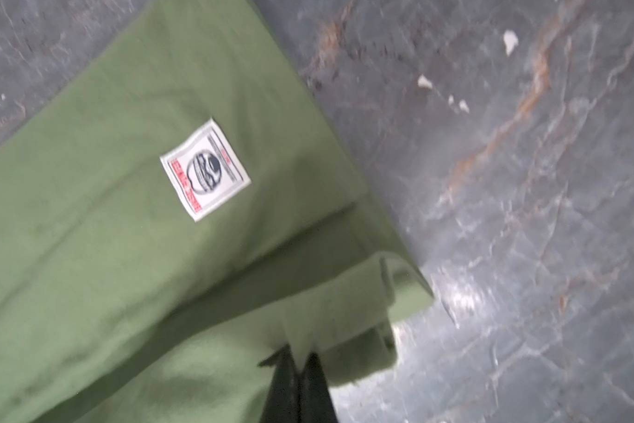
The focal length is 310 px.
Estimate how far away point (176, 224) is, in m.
0.184
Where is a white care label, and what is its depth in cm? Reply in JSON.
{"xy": [204, 168], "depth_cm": 18.3}
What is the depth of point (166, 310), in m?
0.184
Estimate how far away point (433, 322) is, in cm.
18.1
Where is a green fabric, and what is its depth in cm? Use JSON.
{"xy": [81, 319], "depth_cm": 18.6}
